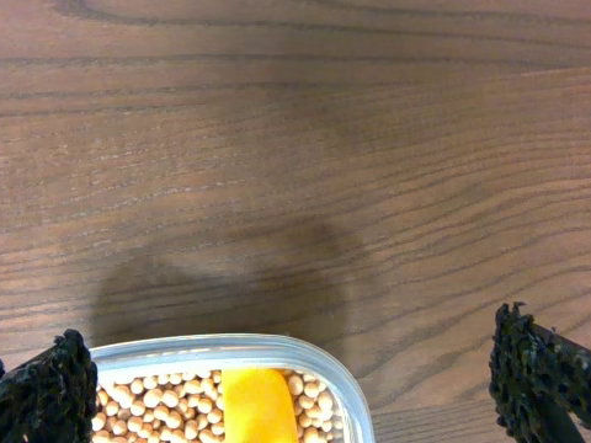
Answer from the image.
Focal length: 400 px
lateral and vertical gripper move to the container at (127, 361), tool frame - Left: 6.1 centimetres / down: 4.7 centimetres.
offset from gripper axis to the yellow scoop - Left: 1.0 centimetres / down: 6.7 centimetres.
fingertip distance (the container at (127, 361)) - 9.1 centimetres.
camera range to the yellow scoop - 16.7 centimetres.
